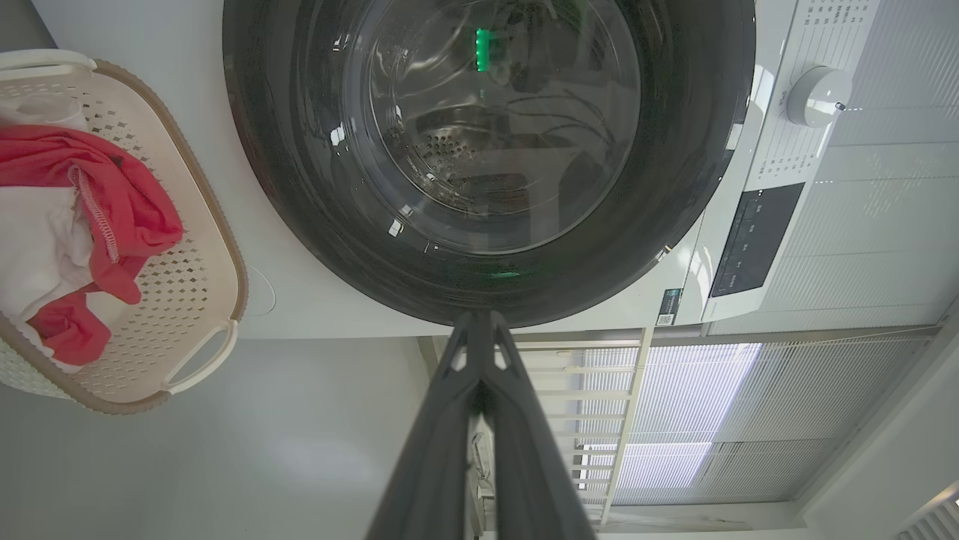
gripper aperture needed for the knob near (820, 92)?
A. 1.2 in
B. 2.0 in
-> B
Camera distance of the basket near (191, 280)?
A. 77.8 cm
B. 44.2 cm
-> B
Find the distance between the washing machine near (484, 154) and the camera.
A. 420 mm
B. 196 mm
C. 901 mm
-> A
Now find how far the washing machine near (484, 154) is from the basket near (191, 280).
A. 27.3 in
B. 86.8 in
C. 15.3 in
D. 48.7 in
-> C
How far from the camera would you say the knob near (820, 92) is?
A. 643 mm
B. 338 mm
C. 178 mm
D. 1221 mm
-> B
